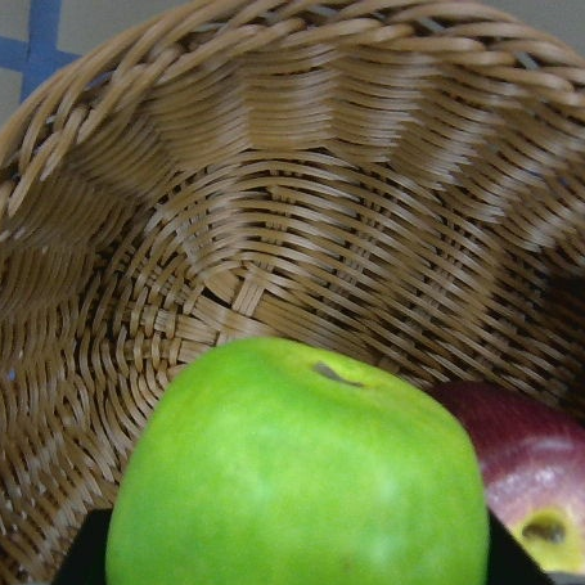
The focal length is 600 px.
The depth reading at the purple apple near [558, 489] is 18 centimeters.
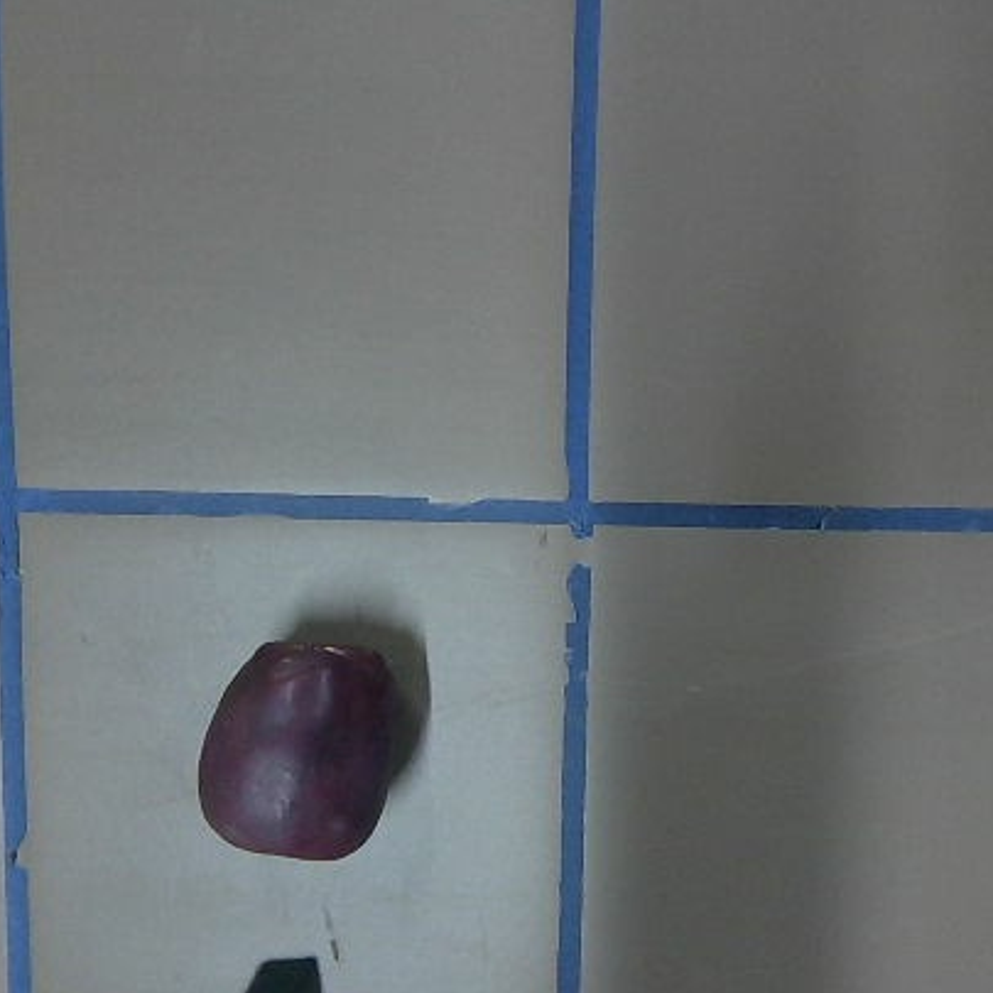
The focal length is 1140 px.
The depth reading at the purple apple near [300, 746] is 43 centimeters.
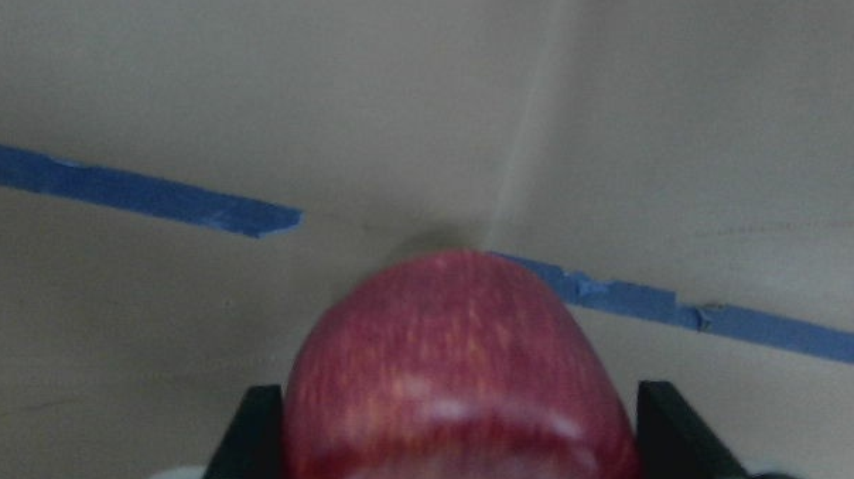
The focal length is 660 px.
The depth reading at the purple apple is 13 centimeters.
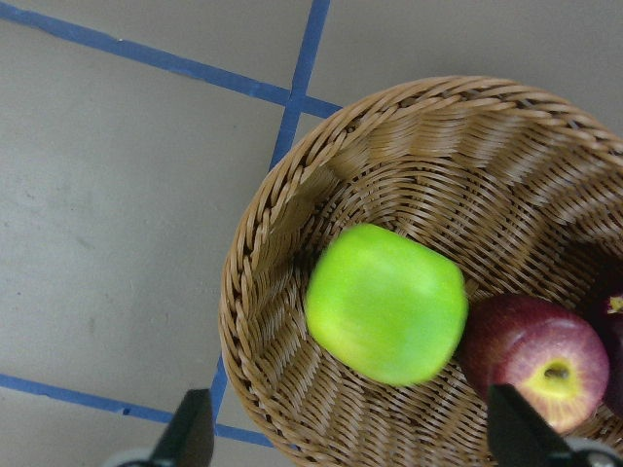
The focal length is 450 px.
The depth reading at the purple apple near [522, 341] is 25 centimeters.
